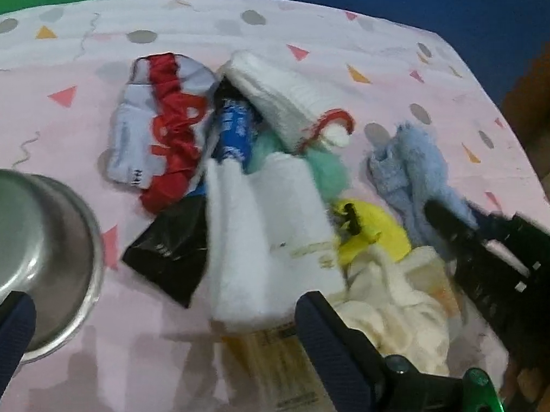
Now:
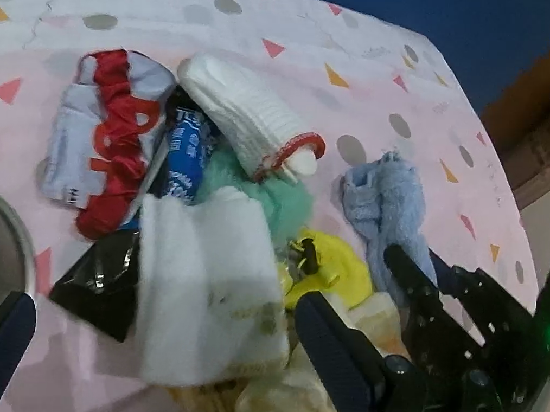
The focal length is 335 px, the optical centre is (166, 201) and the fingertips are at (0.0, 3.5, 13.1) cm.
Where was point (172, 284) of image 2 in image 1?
[238, 230]
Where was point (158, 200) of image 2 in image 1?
[219, 165]
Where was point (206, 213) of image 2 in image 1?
[260, 174]
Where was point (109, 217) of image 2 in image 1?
[172, 190]
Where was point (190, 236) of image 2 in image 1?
[248, 190]
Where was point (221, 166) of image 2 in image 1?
[266, 145]
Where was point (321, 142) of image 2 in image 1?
[351, 119]
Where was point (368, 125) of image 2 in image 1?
[390, 114]
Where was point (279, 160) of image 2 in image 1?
[316, 131]
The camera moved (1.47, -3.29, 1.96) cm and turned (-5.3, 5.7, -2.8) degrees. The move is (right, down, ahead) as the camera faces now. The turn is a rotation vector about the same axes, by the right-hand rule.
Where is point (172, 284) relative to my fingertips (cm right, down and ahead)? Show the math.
Match in image 1: (238, 230)
Lens distortion: small
Corrected for the turn = (238, 230) rotated by (5.3, -5.7, 2.8) degrees = (203, 201)
Disparity in y = 201 − 284 = -83 px
Pixels from centre = 201 − 201 = 0 px
Depth = (focal length × move down − pixels from centre × move ahead) ÷ disparity = (335 × (-3.29) − 0 × 1.96) ÷ (-83) = (-1102.15 − 0) ÷ (-83) = -1102.15 ÷ (-83) = 13.3 cm
Right of the camera = (x − centre x) × depth ÷ focal length = (172 − 166) × 13.3 ÷ 335 = 0.2 cm
Down from the camera = (y − centre y) × depth ÷ focal length = (284 − 201) × 13.3 ÷ 335 = 3.3 cm
From the fingertips = (right, down, depth) − fingertips = (0.2, 3.3, 13.3) − (0.0, 3.5, 13.1) = (0.2, -0.2, 0.2) cm
Between the fingers? yes
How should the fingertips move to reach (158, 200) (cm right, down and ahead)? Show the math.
Match in image 1: (219, 165)
Lens distortion: small
Corrected for the turn = (219, 165) rotated by (5.3, -5.7, 2.8) degrees = (188, 136)
Disparity in y = 136 − 200 = -64 px
Pixels from centre = 136 − 201 = -65 px
Depth = (focal length × move down − pixels from centre × move ahead) ÷ disparity = (335 × (-3.29) − (-65) × 1.96) ÷ (-64) = (-1102.15 − (-127.4)) ÷ (-64) = -974.75 ÷ (-64) = 15.2 cm
Right of the camera = (x − centre x) × depth ÷ focal length = (158 − 166) × 15.2 ÷ 335 = -0.4 cm
Down from the camera = (y − centre y) × depth ÷ focal length = (200 − 201) × 15.2 ÷ 335 = 0.0 cm
From the fingertips = (right, down, depth) − fingertips = (-0.4, 0.0, 15.2) − (0.0, 3.5, 13.1) = (-0.4, -3.5, 2.1) cm
Between the fingers? no
